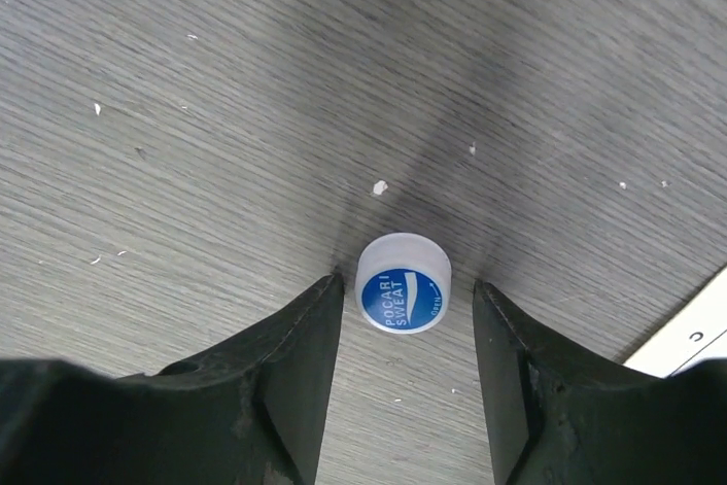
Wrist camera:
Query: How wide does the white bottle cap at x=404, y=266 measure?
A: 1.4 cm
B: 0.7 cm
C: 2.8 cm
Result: C
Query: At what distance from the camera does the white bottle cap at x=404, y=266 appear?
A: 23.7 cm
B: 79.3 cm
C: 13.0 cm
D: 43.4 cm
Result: C
